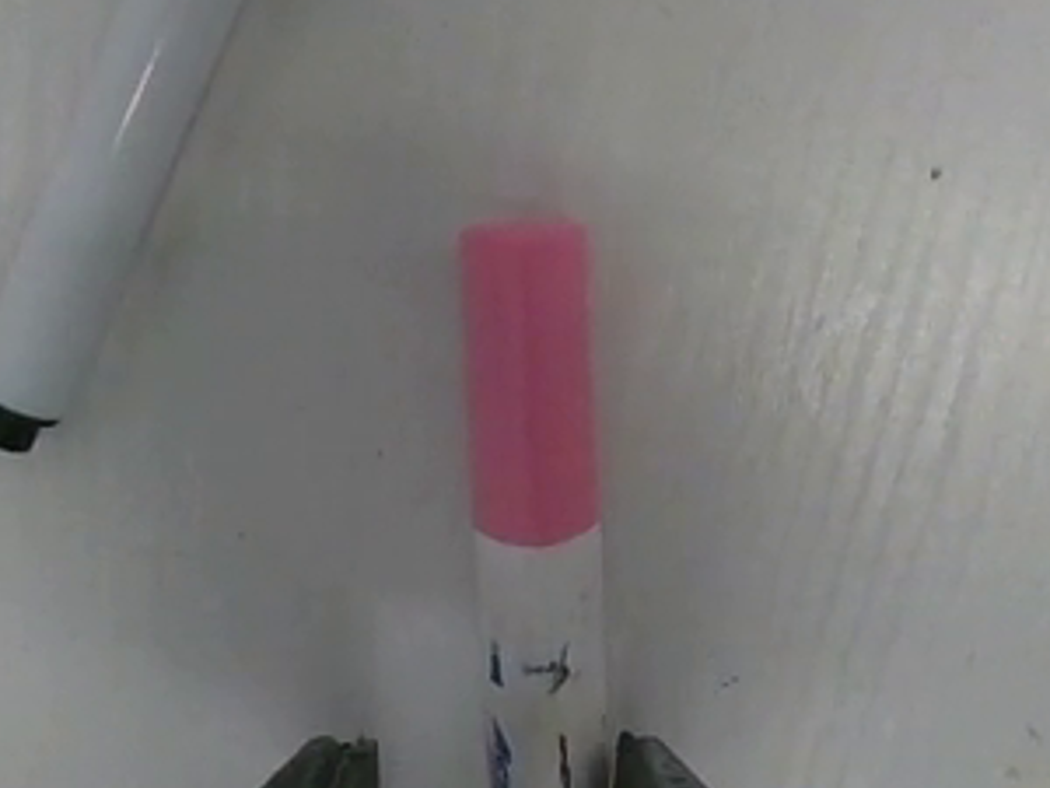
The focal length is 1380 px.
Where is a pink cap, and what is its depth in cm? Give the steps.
Position in the image: (526, 271)
Edge pixels: (525, 221), (536, 543)
Size in pixels = √((536 - 525)² + (543 - 221)²) = 322 px
True size ≈ 3.0 cm
Distance = focal length × true size / size in pixels = 1380 × 3.0 / 322 = 12.9 cm
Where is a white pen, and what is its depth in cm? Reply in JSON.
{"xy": [43, 341], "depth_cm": 13.1}
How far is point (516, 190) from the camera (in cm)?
13.3
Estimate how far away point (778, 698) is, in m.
0.148
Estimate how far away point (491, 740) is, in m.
0.145
